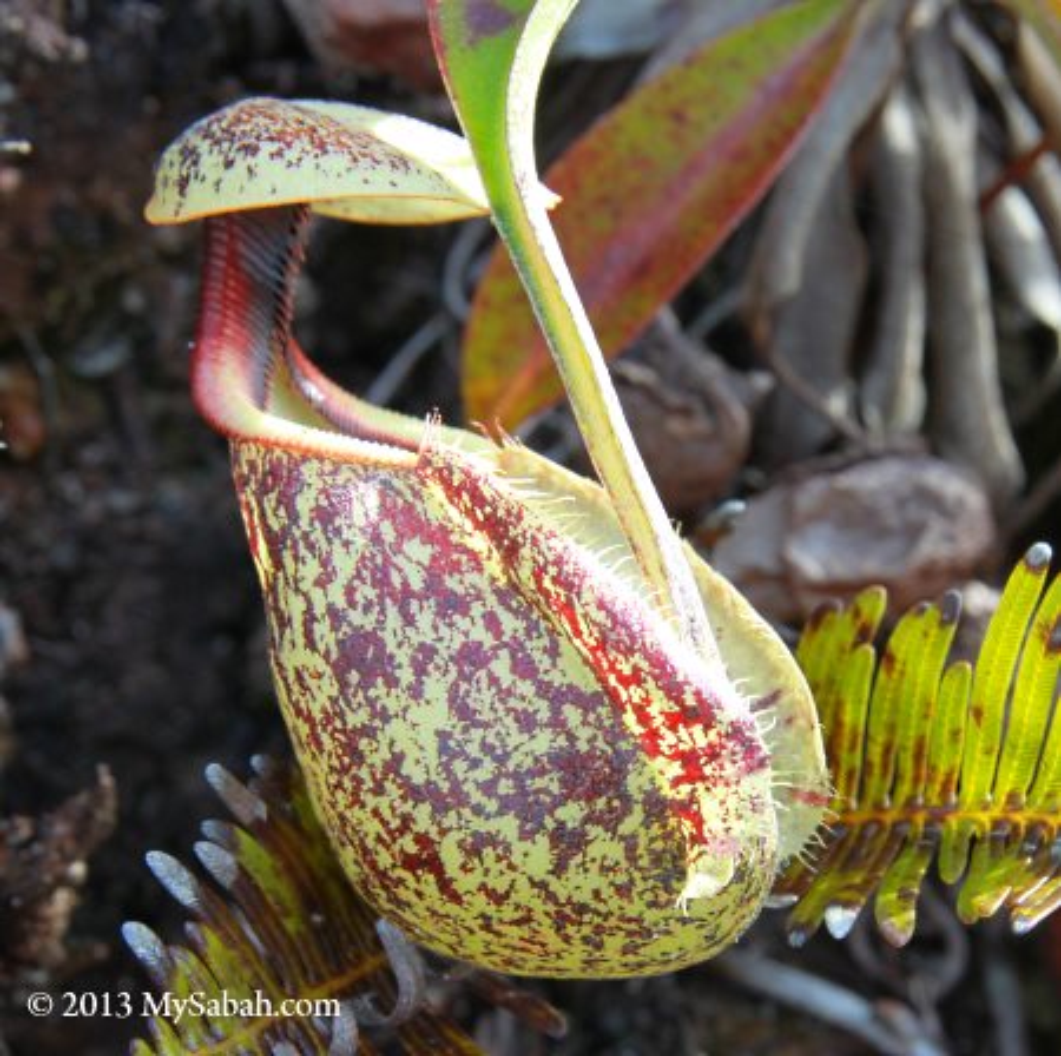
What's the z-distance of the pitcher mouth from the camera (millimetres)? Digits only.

281

